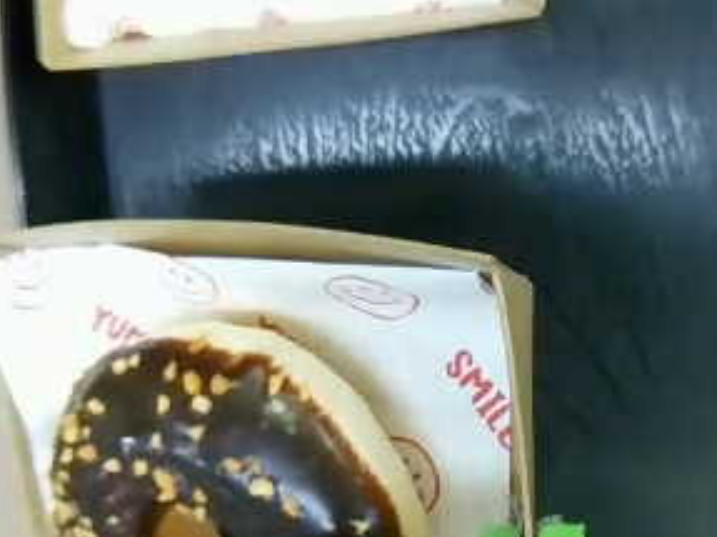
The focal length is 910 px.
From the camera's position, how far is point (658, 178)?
234 mm

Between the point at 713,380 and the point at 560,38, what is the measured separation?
104 millimetres

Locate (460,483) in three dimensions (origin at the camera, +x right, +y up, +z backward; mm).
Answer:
(18, -39, -160)

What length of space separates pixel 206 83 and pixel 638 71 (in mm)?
120

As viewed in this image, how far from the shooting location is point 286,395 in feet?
0.490

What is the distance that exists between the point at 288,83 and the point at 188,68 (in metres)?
0.030

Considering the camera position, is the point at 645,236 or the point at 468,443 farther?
the point at 645,236

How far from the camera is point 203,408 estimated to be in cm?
15.4

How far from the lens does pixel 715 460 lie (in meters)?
0.244

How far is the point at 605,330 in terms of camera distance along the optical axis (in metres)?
0.244

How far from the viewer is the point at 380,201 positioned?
0.822 ft

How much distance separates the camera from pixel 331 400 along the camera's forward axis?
0.150m

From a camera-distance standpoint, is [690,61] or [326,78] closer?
[690,61]

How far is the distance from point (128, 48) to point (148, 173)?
42 mm

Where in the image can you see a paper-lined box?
[460, 370]

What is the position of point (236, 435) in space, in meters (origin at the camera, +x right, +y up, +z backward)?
(-0.021, -0.028, -0.152)

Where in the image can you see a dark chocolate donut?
(226,528)

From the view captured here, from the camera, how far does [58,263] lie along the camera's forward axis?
0.575 feet

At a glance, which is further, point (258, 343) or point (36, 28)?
point (36, 28)
